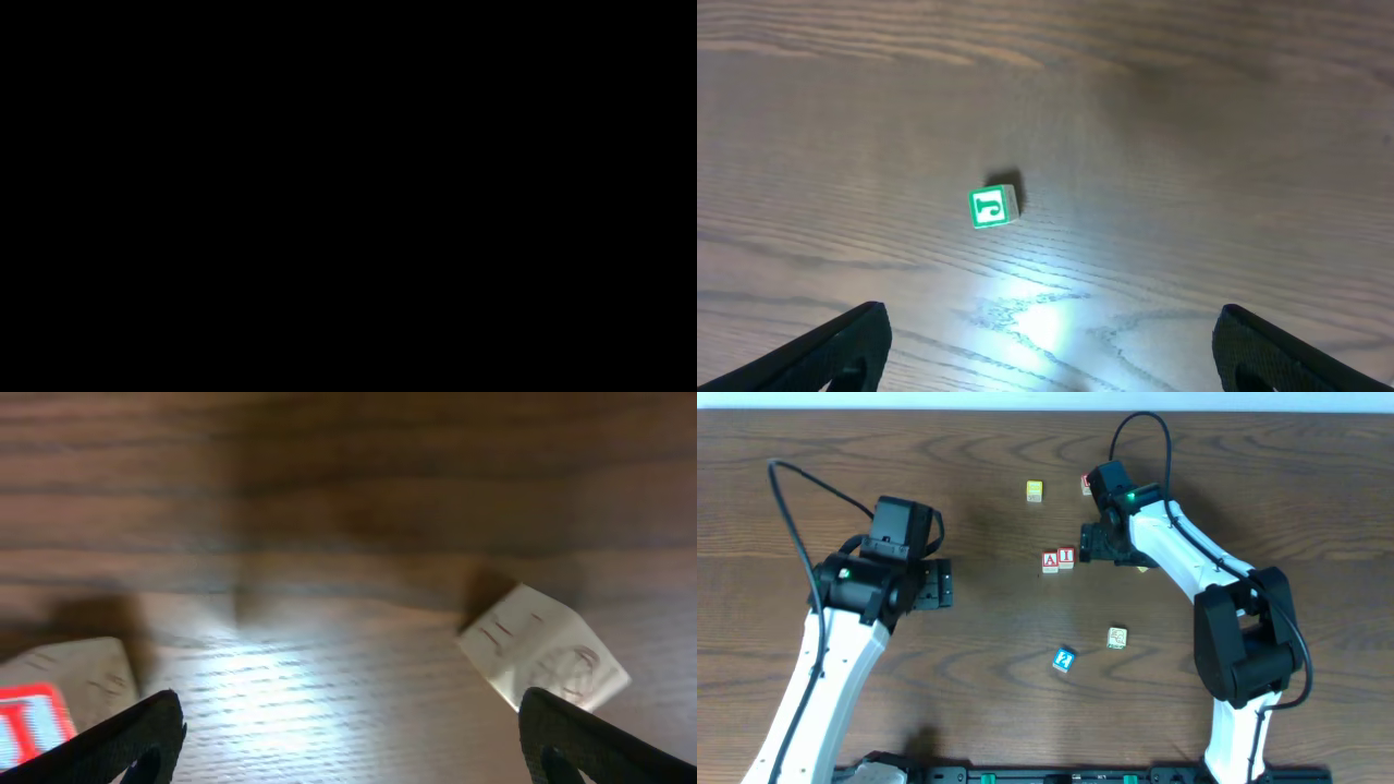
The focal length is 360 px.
Is the green-framed letter block at x=991, y=205 within a radius of 400 millimetres around the gripper fingertips? -> yes
